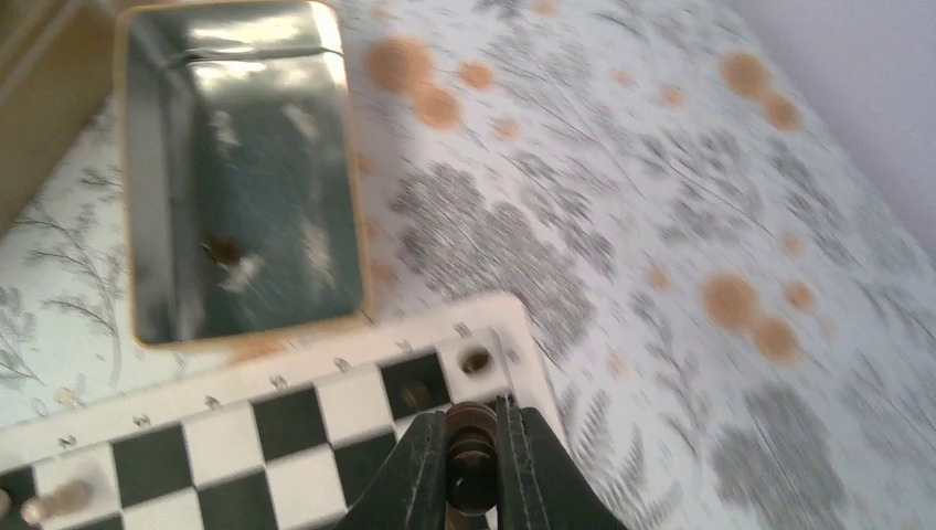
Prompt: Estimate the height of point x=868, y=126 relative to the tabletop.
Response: Its height is 0.018 m.

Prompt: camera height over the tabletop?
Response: The camera is at 0.294 m.

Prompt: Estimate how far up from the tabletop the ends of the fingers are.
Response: I'd estimate 0.195 m.

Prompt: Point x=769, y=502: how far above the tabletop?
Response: It's 0.000 m up.

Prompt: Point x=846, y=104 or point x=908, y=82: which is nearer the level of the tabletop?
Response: It's point x=846, y=104.

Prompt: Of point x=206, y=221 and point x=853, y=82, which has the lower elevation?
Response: It's point x=206, y=221.

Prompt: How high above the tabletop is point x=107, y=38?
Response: It's 0.025 m up.

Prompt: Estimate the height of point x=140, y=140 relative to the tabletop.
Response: Its height is 0.021 m.

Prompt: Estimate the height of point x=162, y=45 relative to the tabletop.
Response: Its height is 0.022 m.

